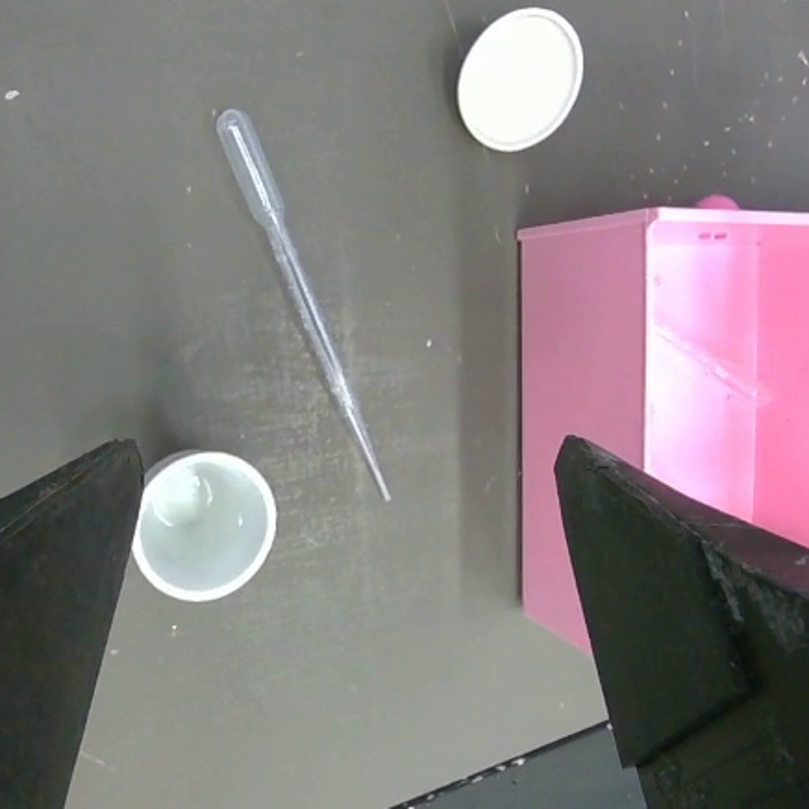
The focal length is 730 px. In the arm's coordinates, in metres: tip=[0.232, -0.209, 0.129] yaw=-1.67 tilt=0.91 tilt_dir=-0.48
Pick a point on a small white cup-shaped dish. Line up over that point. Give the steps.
Small white cup-shaped dish: pixel (206, 530)
Going straight down, the gripper lands at: (209, 407)
Offset right in the picture ≈ -0.006 m
Offset up in the picture ≈ -0.039 m
Picture right, in the arm's axes = (cos(yaw), sin(yaw)) = (cos(-1.67), sin(-1.67)) = (-0.099, -0.995)
Picture up, in the arm's axes = (-sin(yaw), cos(yaw)) = (0.995, -0.099)
Move = offset right × picture right + offset up × picture up = -0.006 × (-0.099, -0.995) + (-0.039) × (0.995, -0.099) = (-0.038, 0.010) m
Goal = tip + move = (0.232, -0.209) + (-0.038, 0.010) = (0.194, -0.199) m
Length of the move = √((-0.038)² + 0.010²) = 0.039 m
Lined up already (within 0.02 m)? 0.039 ≥ 0.02, so no
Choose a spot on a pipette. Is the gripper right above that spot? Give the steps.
Pipette: pixel (234, 128)
Going straight down, the gripper lands at: (209, 407)
Offset right in the picture ≈ 0.008 m
Offset up in the picture ≈ 0.096 m
Picture right, in the arm's axes = (cos(yaw), sin(yaw)) = (cos(-1.67), sin(-1.67)) = (-0.099, -0.995)
Picture up, in the arm's axes = (-sin(yaw), cos(yaw)) = (0.995, -0.099)
Move = offset right × picture right + offset up × picture up = 0.008 × (-0.099, -0.995) + 0.096 × (0.995, -0.099) = (0.095, -0.017) m
Goal = tip + move = (0.232, -0.209) + (0.095, -0.017) = (0.327, -0.226) m
Length of the move = √(0.095² + (-0.017)²) = 0.097 m
Lined up (within 0.02 m)? 0.097 ≥ 0.02, so no
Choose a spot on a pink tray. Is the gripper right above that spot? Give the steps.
Pink tray: pixel (728, 347)
Going straight down, the gripper lands at: (209, 407)
Offset right in the picture ≈ 0.254 m
Offset up in the picture ≈ 0.017 m
Picture right, in the arm's axes = (cos(yaw), sin(yaw)) = (cos(-1.67), sin(-1.67)) = (-0.099, -0.995)
Picture up, in the arm's axes = (-sin(yaw), cos(yaw)) = (0.995, -0.099)
Move = offset right × picture right + offset up × picture up = 0.254 × (-0.099, -0.995) + 0.017 × (0.995, -0.099) = (-0.008, -0.254) m
Goal = tip + move = (0.232, -0.209) + (-0.008, -0.254) = (0.224, -0.463) m
Length of the move = √((-0.008)² + (-0.254)²) = 0.254 m
Lined up (within 0.02 m)? 0.254 ≥ 0.02, so no
